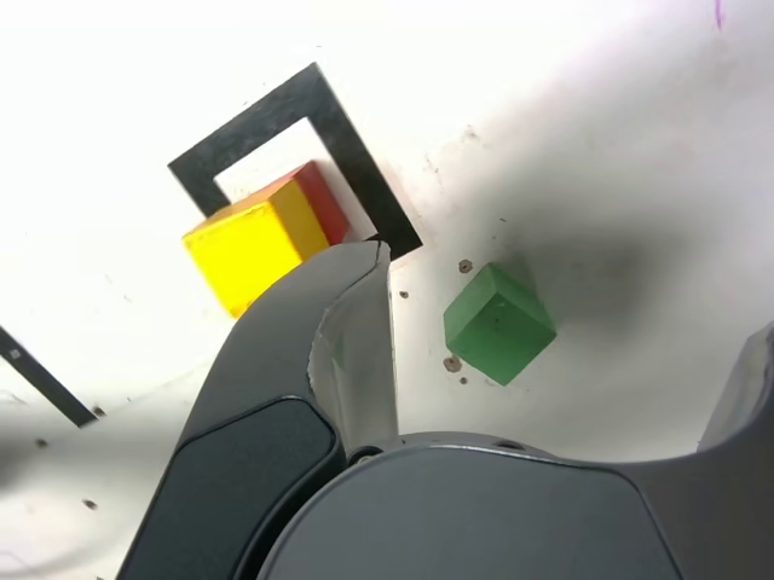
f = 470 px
I'd like the distance from the camera to the yellow cube at (248, 244). Report lengths in cm. Reply in plain English.
Answer:
17.9 cm from the camera.
Measure the width of the green cube at (498, 326) from the image. Report lengths in cm. Reply in plain English.
Answer:
I'd estimate 5.2 cm.
